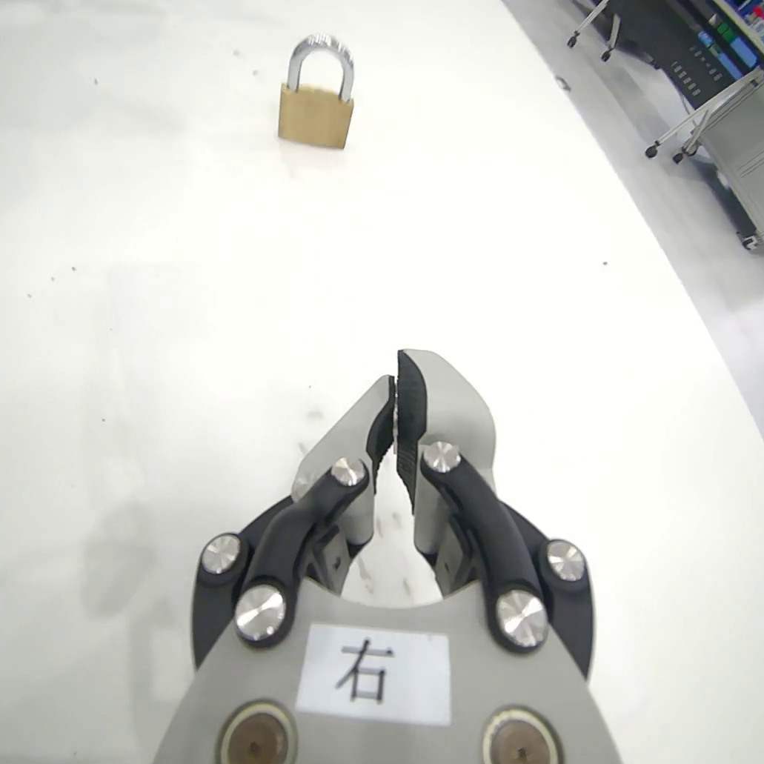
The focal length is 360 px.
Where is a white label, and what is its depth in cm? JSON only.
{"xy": [359, 672], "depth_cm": 5.0}
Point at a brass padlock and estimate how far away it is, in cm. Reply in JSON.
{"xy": [312, 115], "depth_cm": 21.9}
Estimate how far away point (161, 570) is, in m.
0.13
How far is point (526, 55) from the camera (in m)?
0.38
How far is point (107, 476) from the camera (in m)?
0.14
